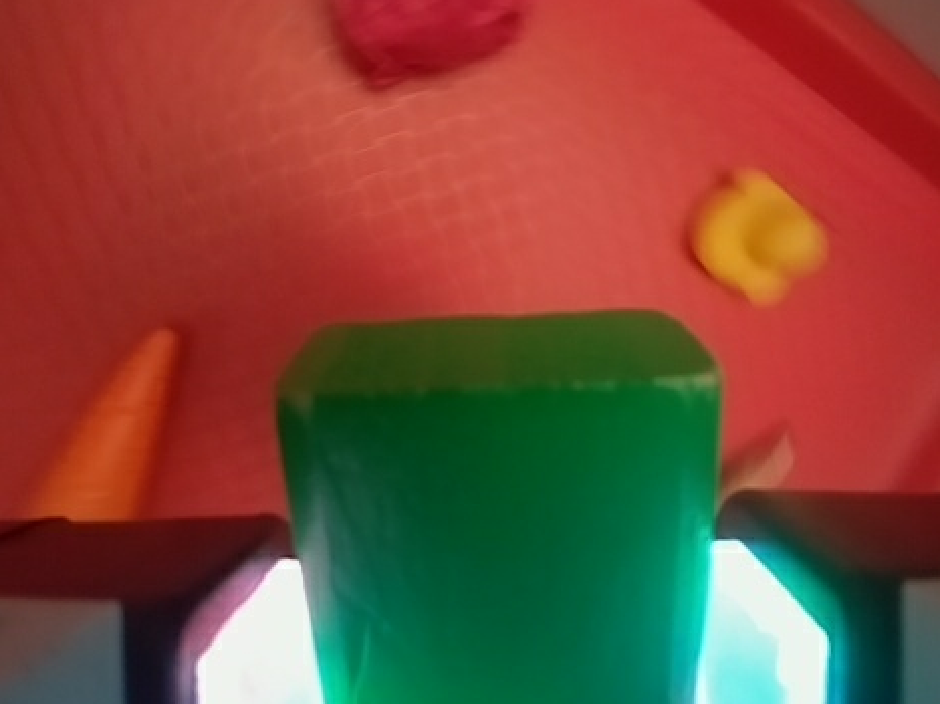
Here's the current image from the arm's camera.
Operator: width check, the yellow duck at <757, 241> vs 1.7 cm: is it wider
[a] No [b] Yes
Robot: b
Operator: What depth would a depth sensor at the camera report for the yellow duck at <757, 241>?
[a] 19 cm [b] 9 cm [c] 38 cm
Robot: a
